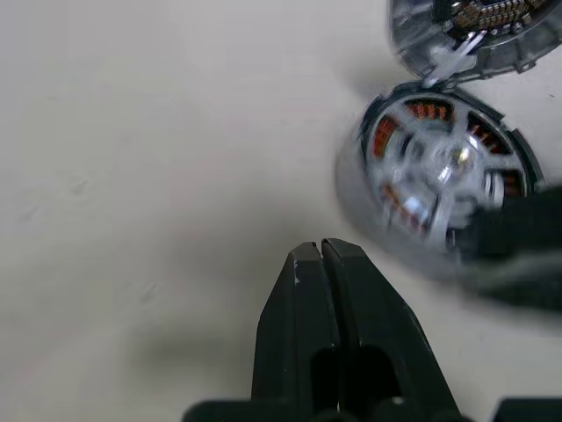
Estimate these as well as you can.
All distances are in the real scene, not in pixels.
### What distance is there between the spot at (300, 263) and the spot at (61, 295)?
3.5 inches

### Nearer to camera: the spot at (150, 352), or the spot at (324, 266)?
the spot at (324, 266)

### Which is closest to the camera between the spot at (61, 295) and the spot at (300, 263)?
the spot at (300, 263)

